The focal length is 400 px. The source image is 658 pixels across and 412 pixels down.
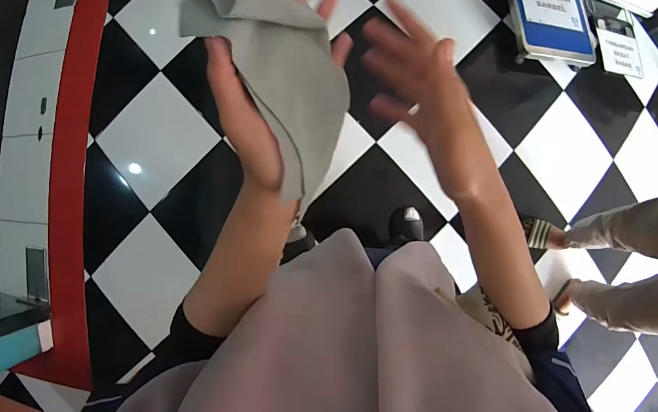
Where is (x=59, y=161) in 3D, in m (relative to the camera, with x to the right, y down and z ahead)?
(-1.124, -0.181, 1.386)

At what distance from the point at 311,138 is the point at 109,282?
1.39 m

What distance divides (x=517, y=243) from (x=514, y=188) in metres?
1.31

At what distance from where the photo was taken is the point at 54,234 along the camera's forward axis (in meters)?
1.39

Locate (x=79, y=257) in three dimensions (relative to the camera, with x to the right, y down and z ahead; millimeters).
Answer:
(-1009, 218, 1379)

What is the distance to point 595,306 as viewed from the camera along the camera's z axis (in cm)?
103.2

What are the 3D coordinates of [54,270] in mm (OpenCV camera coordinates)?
(-1161, 284, 1385)

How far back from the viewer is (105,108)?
4.577ft

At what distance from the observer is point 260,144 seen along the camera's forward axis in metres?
0.22

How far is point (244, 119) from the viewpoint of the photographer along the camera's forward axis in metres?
0.21

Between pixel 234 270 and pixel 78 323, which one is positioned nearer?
pixel 234 270

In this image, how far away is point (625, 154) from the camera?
1.42 metres

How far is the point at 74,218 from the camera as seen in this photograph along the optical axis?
1.39 m

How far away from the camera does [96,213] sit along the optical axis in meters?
1.38

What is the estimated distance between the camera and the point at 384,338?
0.25 meters

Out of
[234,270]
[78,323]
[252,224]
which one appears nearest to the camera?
[252,224]

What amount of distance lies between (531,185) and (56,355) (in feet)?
6.91

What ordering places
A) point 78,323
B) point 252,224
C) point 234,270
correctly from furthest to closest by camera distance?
point 78,323 > point 234,270 > point 252,224

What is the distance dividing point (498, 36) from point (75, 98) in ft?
5.99

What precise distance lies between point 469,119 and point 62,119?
1.70m

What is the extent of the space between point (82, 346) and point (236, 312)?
152.2 cm
